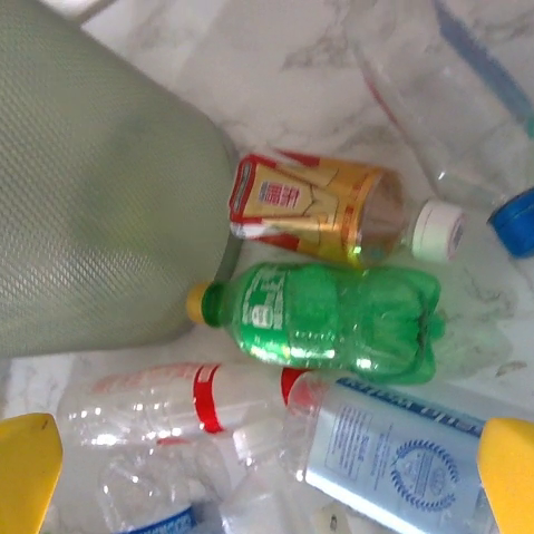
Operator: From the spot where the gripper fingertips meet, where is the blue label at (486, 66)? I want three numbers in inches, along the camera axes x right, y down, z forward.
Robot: 4.0, -5.2, 4.3
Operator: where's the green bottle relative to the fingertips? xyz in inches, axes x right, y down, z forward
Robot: 0.9, -0.5, 5.3
